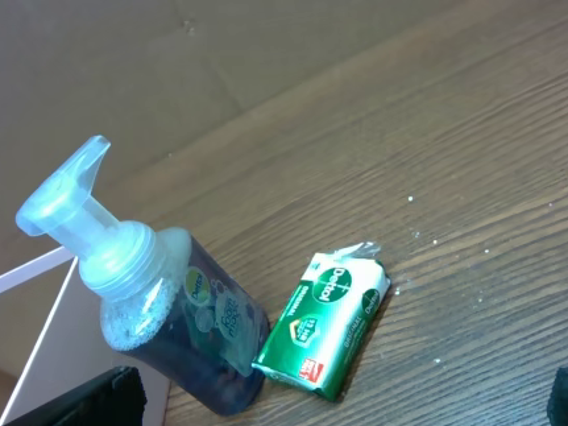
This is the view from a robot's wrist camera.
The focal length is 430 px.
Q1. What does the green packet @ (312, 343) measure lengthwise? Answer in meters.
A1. Somewhere around 0.086 m.

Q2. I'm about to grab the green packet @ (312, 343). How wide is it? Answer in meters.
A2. Around 0.052 m, I'd say.

